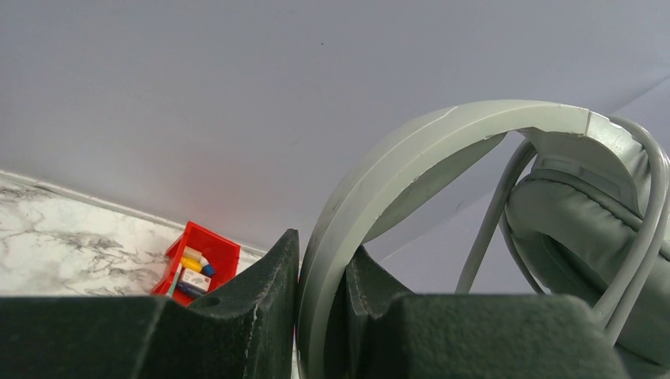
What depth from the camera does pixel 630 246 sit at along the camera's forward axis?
13.4 cm

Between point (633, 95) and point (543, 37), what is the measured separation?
31.7cm

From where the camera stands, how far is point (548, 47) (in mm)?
574

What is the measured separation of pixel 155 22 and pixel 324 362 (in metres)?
0.49

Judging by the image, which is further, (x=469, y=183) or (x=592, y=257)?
(x=469, y=183)

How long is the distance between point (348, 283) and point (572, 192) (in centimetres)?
11.7

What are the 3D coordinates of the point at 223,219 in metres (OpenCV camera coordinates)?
(-0.256, 0.059, 0.766)

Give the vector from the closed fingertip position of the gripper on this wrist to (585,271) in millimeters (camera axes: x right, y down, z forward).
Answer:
(122, 17, 8)

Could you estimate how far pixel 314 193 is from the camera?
756mm

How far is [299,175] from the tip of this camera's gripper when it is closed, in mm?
564

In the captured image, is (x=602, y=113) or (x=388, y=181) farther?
(x=602, y=113)

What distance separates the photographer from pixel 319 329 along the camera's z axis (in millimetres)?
105

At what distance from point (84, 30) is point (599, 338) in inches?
22.56

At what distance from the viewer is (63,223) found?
1.877ft

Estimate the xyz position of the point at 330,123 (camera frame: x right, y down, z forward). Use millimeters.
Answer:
(-14, -126, 615)

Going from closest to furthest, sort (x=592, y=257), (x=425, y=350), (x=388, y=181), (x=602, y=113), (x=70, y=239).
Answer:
(x=425, y=350), (x=388, y=181), (x=592, y=257), (x=70, y=239), (x=602, y=113)

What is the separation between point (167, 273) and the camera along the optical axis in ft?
1.91

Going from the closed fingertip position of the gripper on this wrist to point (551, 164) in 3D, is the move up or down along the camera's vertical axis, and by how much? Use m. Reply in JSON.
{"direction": "up", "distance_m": 0.031}

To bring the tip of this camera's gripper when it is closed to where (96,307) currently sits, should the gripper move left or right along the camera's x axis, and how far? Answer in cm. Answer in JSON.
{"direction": "left", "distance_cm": 1.6}

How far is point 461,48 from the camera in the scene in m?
0.54

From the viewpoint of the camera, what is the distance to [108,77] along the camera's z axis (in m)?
0.48

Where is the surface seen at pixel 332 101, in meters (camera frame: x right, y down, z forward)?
(-0.010, -0.156, 0.579)

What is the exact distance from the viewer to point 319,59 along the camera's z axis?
20.36 inches

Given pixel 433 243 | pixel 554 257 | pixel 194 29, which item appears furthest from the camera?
pixel 433 243

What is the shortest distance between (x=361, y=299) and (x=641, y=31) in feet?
2.58

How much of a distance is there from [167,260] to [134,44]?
1.315 ft

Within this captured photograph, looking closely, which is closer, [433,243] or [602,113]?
[602,113]
